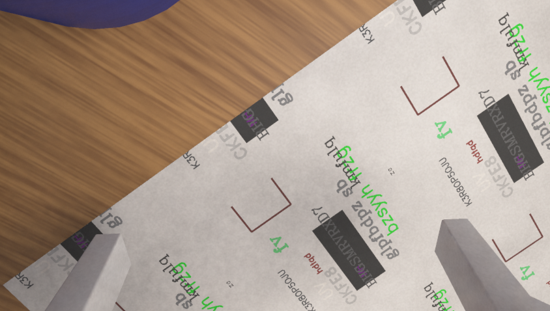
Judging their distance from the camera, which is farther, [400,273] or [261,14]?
[400,273]

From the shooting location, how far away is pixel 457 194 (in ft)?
0.443

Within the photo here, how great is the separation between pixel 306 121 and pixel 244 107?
20mm

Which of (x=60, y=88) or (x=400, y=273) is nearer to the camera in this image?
(x=60, y=88)

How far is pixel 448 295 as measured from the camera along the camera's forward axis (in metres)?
0.144

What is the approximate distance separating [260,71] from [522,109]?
8.9 cm

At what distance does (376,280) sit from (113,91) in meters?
0.109

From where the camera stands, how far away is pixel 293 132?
0.406ft

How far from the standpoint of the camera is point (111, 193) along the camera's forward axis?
12.2 centimetres

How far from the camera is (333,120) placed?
124mm

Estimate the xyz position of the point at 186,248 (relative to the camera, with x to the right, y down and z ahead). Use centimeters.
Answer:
(-3.0, 3.1, 12.9)

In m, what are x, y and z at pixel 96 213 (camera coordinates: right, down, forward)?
(-0.057, 0.018, 0.123)

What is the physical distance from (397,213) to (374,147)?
25 mm

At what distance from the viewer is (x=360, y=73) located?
12.2 centimetres

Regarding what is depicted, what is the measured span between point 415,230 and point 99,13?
0.385 feet

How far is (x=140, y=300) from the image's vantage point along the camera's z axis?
13.1 cm

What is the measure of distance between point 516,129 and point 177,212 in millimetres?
117

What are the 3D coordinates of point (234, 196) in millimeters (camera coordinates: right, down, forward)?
(-13, 14, 127)

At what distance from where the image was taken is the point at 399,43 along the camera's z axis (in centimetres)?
12.1

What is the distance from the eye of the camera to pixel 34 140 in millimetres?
116
